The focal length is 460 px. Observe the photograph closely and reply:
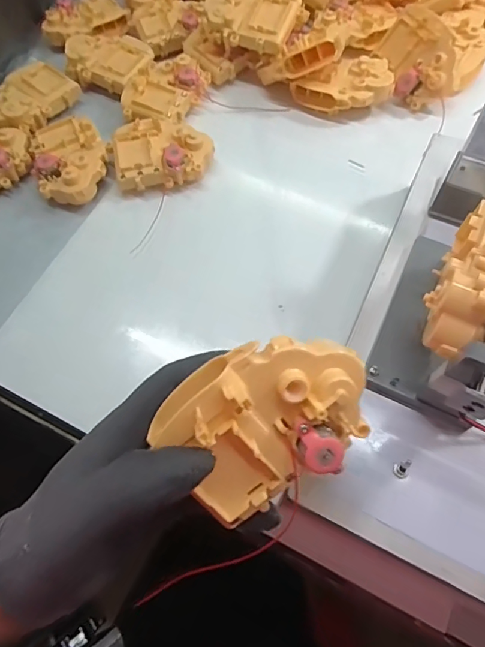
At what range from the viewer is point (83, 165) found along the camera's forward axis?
42.1 centimetres

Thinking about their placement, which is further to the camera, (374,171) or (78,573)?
(374,171)

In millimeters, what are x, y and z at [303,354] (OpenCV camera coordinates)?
(26, 13, 205)

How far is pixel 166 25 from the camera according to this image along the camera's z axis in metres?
0.509

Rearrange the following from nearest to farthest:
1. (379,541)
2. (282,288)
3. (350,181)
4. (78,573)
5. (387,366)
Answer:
(78,573) < (379,541) < (387,366) < (282,288) < (350,181)

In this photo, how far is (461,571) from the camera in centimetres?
25.6

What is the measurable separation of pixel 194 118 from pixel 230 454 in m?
0.394

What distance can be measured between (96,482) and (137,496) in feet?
0.075

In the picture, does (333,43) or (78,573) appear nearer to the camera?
(78,573)

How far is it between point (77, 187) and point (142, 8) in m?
0.271

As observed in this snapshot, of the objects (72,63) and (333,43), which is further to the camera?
(72,63)

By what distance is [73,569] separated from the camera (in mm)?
194

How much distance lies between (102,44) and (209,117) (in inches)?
6.05

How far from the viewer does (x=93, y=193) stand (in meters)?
0.432

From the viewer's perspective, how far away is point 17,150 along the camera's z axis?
432 mm

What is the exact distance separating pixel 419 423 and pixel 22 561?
226mm

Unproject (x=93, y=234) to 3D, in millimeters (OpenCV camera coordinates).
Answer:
(-142, -85, 427)

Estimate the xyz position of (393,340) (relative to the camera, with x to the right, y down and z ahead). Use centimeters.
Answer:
(9.7, 1.0, 30.1)

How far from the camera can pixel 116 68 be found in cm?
48.1

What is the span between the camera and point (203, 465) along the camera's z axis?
19.2cm

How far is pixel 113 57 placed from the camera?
0.491 meters

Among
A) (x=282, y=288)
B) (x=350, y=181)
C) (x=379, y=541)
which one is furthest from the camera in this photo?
(x=350, y=181)

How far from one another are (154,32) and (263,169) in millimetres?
221
